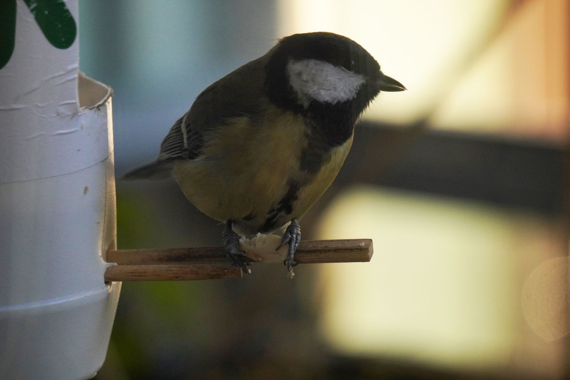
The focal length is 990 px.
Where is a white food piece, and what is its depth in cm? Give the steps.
Position in the image: (264, 248)
Opposite edges: (239, 242), (286, 253)
Apparent size = sqrt((286 - 239)^2 + (253 - 242)^2) = 48 px
True size: about 1.7 cm
Depth = focal length * true size / apparent size = 990 * 1.7 / 48 = 35.1 cm
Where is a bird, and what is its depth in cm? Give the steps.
Position in the image: (272, 137)
Opposite edges: (197, 207), (363, 48)
Apparent size = sqrt((363 - 197)^2 + (207 - 48)^2) = 230 px
True size: about 8.6 cm
Depth = focal length * true size / apparent size = 990 * 8.6 / 230 = 37.0 cm
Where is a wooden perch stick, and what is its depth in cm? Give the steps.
Position in the image: (219, 259)
Opposite edges: (107, 268), (372, 250)
Apparent size = sqrt((372 - 107)^2 + (268 - 250)^2) = 266 px
True size: about 8.9 cm
Depth = focal length * true size / apparent size = 990 * 8.9 / 266 = 33.1 cm
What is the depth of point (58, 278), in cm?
33.0
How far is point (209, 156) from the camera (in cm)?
38.1
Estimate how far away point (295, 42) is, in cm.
34.9
